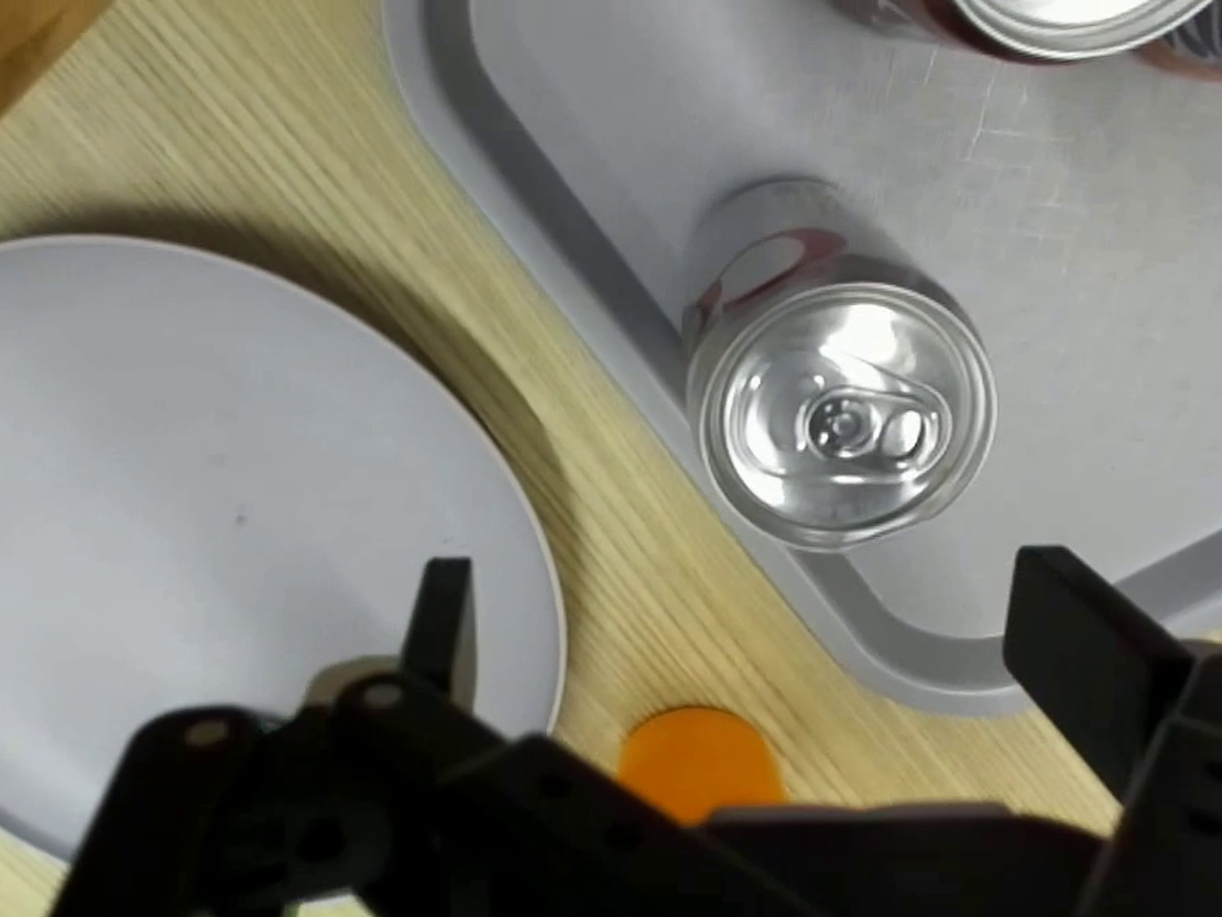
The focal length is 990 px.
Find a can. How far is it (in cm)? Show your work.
Location: (839, 376)
Edges: (687, 406), (961, 311)
Apparent span = √((961 - 687)² + (406 - 311)²) = 290 px
Actual span ≈ 5.1 cm
Distance from the camera = focal length × actual span / apparent span = 990 × 5.1 / 290 = 17.4 cm
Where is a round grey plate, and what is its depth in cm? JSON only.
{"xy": [138, 474], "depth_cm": 32.5}
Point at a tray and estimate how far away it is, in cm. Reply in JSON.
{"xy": [1154, 215], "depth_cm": 26.3}
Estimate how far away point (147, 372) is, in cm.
30.8
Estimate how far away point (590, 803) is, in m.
0.087
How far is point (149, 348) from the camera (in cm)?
30.4
